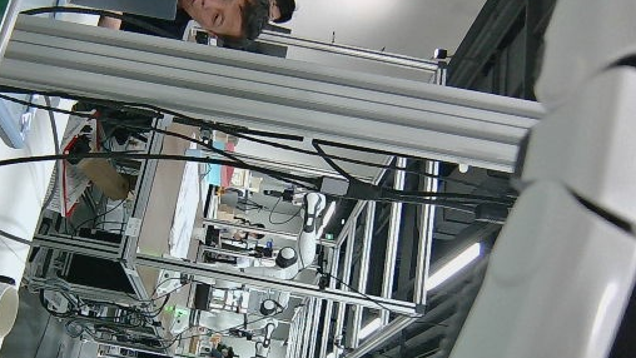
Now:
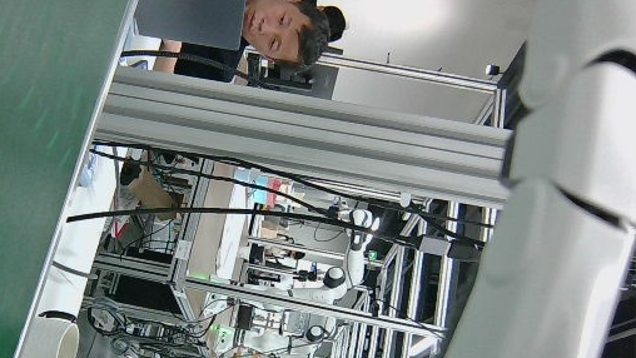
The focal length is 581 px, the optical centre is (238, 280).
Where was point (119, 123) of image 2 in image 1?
[41, 71]
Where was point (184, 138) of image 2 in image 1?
[101, 86]
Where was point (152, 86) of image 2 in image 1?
[69, 37]
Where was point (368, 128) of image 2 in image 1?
[274, 76]
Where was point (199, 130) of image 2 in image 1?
[115, 79]
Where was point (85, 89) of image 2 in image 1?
out of view
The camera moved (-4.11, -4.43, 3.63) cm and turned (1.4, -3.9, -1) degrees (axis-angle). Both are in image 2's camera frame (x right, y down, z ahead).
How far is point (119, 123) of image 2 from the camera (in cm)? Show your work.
Match in image 1: (41, 71)
Lens distortion: small
Without the rotation = (41, 71) rotated by (-1.4, 3.9, 1) degrees = (89, 88)
Parallax in y = 88 − 123 = -35 px
Pixels from centre = 88 − 280 = -192 px
Depth = (focal length × move down − pixels from centre × move ahead) / parallax = (581 × (-4.43) − (-192) × 3.63) / (-35) = (-2573.83 − (-696.96)) / (-35) = -1876.87 / (-35) = 53.6 cm
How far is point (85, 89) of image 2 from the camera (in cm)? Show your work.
Match in image 1: out of view, so can't triangulate
Estimated depth ≈ 32.6 cm
